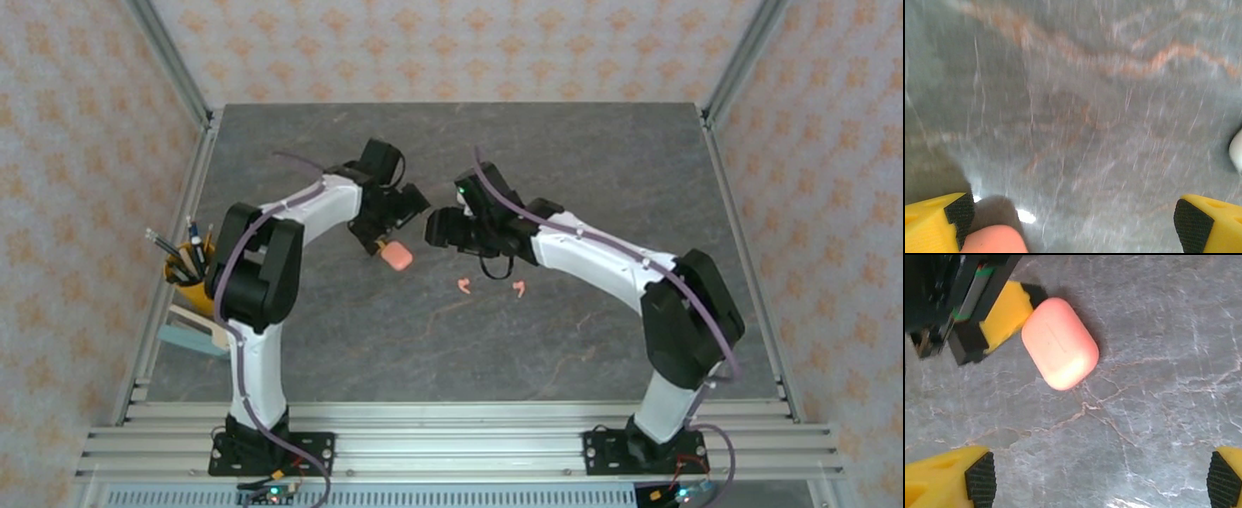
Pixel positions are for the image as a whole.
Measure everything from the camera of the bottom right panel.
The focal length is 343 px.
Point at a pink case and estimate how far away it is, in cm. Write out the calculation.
Location: (1060, 343)
Edge pixels: (1034, 308), (1082, 379)
Span in pixels = sqrt((1082 - 1034)^2 + (379 - 308)^2) = 86 px
Actual span ≈ 6.0 cm
Distance = focal length * actual span / span in pixels = 343 * 6.0 / 86 = 23.9 cm
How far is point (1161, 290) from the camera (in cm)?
21.3
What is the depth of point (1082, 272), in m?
0.243
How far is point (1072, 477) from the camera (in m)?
0.241
